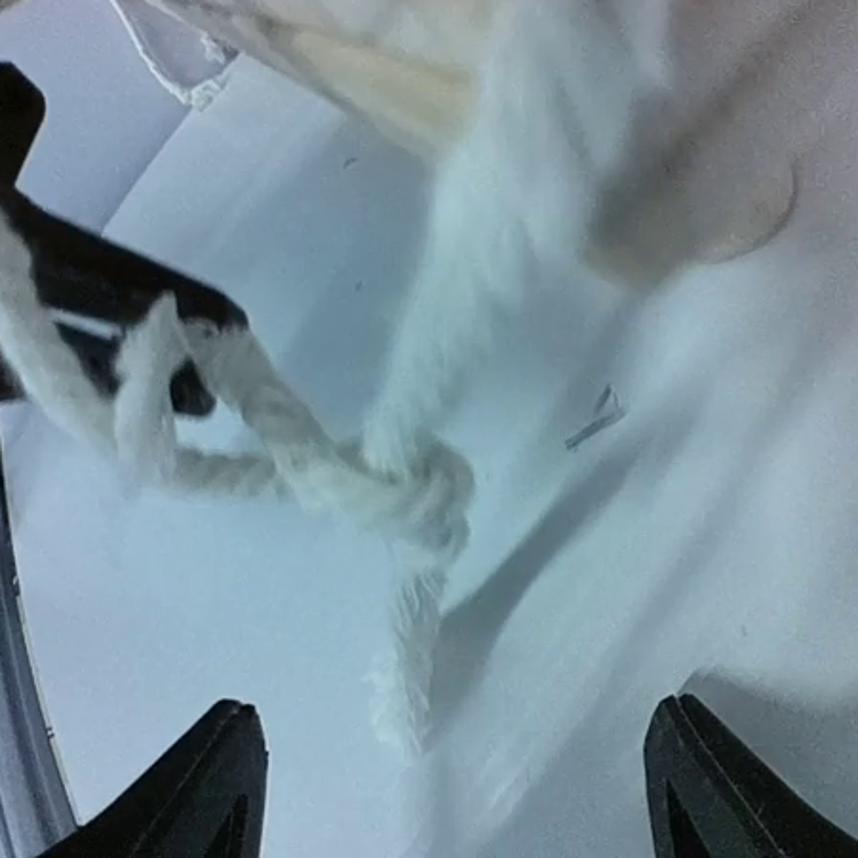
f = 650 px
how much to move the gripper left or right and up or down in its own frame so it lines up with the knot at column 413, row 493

0.006 meters left, 0.031 meters up

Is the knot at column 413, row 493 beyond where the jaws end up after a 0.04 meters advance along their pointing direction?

no

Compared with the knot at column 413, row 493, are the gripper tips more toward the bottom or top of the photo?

bottom

